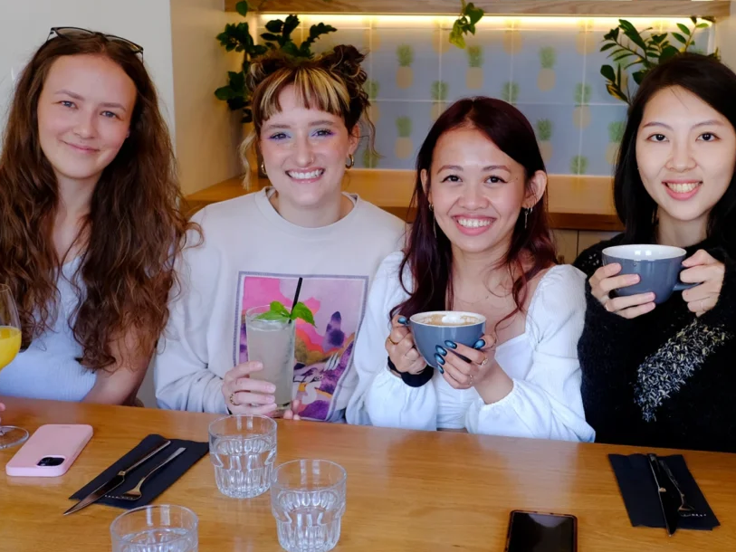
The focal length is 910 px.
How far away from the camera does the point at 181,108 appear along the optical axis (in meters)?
2.88

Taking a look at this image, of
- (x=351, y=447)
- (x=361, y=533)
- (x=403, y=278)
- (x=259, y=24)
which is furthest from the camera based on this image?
(x=259, y=24)

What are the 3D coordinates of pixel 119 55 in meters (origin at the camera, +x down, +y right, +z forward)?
(-0.46, -0.52, 1.92)

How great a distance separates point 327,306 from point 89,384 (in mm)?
532

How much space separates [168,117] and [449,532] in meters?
2.01

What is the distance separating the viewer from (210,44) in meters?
3.10

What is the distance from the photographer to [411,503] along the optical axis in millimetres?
1178

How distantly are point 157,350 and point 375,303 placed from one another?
49cm

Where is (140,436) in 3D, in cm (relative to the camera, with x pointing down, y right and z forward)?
(25, -35, 143)

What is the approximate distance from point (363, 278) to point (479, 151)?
42 cm

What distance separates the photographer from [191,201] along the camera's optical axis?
2.87 m

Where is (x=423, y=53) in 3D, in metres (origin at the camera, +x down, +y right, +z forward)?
(-0.85, 0.21, 3.47)

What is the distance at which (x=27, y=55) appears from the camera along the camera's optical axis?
285cm

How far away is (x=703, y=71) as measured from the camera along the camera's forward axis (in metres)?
1.54

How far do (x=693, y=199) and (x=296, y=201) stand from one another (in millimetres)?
796

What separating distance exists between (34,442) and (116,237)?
635 millimetres

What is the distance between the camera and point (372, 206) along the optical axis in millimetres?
2074

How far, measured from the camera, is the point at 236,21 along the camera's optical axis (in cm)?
335

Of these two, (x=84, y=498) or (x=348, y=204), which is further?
(x=348, y=204)

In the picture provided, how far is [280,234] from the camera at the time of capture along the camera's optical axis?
1951 mm

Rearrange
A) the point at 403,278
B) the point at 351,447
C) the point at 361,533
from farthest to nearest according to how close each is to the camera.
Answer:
1. the point at 403,278
2. the point at 351,447
3. the point at 361,533

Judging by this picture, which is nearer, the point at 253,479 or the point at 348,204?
the point at 253,479
